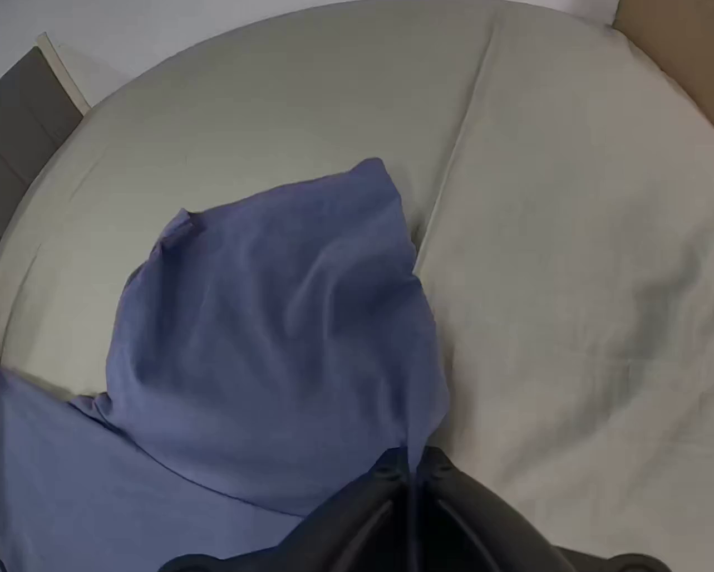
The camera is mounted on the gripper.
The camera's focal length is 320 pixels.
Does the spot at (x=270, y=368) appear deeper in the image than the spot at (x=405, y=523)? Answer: yep
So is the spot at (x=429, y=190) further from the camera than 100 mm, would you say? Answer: yep
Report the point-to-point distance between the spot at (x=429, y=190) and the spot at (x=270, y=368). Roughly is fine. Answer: 129 mm
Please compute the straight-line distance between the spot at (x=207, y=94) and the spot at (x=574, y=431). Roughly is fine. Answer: 481 mm
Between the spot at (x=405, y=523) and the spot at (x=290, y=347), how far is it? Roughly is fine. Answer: 90 mm
